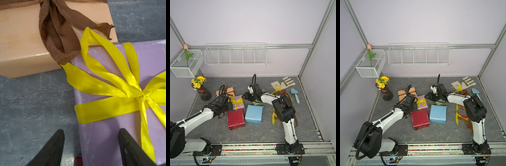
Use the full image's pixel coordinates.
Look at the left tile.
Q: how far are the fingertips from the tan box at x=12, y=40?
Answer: 13.2 cm away.
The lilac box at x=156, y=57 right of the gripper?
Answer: yes
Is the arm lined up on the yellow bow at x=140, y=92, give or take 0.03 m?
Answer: no
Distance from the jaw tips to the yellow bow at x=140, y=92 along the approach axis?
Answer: About 1.8 cm.
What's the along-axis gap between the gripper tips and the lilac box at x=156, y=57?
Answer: About 5.2 cm along the axis.
